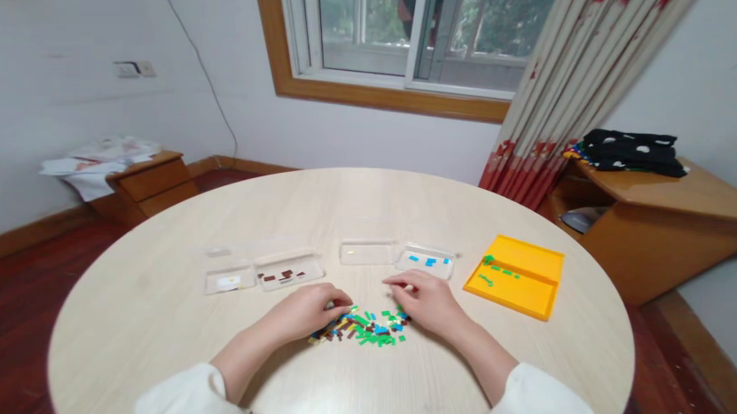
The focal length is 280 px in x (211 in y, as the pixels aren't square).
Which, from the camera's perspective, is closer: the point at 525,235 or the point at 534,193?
the point at 525,235

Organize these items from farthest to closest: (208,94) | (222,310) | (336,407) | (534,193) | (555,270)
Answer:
(208,94) → (534,193) → (555,270) → (222,310) → (336,407)

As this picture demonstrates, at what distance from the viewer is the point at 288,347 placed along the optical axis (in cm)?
31.8

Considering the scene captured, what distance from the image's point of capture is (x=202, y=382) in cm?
21.7

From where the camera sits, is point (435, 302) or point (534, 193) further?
point (534, 193)

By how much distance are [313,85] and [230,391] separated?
76.22 inches

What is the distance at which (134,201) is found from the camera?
1477 millimetres

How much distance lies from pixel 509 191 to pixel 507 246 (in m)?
1.383

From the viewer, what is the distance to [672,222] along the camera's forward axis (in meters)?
0.925

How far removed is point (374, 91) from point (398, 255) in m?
1.568

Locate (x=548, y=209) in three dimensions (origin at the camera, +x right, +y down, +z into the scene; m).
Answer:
(1.145, 0.028, 1.747)

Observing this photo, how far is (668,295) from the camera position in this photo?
1206 mm

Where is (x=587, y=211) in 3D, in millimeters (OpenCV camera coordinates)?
(1106, 32, 1373)

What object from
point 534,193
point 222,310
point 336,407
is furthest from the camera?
point 534,193

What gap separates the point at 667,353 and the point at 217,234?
5.775ft

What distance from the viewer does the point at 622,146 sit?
1.224 m

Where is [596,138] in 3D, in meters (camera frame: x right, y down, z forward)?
(1.005, -0.392, 1.260)

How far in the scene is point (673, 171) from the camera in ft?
3.827

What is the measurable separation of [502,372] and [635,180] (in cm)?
133.4

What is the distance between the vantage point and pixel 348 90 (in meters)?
1.769

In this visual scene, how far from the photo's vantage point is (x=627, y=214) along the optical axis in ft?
3.128

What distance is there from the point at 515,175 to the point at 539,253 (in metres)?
1.321
